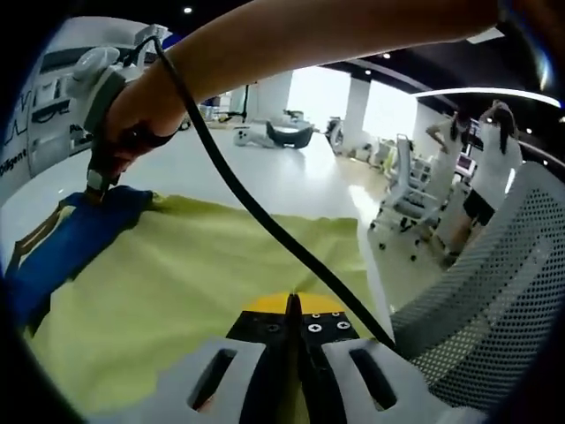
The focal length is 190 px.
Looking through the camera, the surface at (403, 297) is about 1031 millimetres away.
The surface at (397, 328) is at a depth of 102 millimetres.
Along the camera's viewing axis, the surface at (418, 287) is 1103 millimetres out.
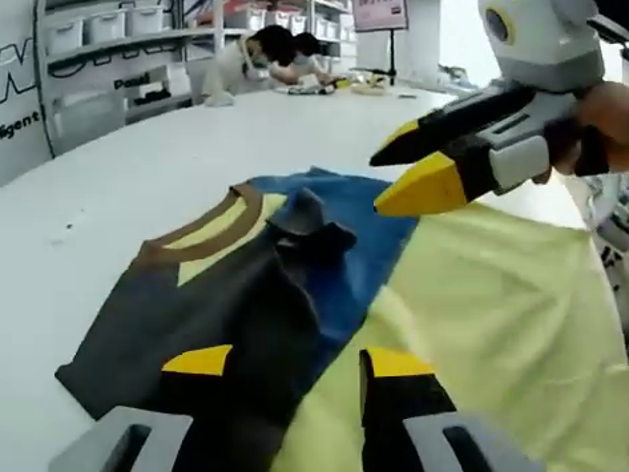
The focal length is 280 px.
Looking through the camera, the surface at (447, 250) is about 227 millimetres away.
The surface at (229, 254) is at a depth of 216 millimetres.
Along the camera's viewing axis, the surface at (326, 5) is 3042 millimetres out.
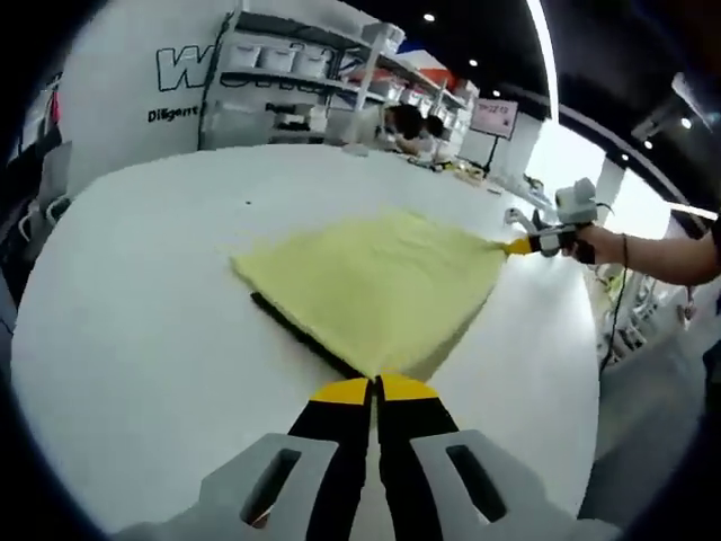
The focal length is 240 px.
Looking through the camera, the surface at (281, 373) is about 151 millimetres away.
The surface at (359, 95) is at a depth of 2009 millimetres.
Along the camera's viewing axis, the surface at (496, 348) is 212 millimetres out.
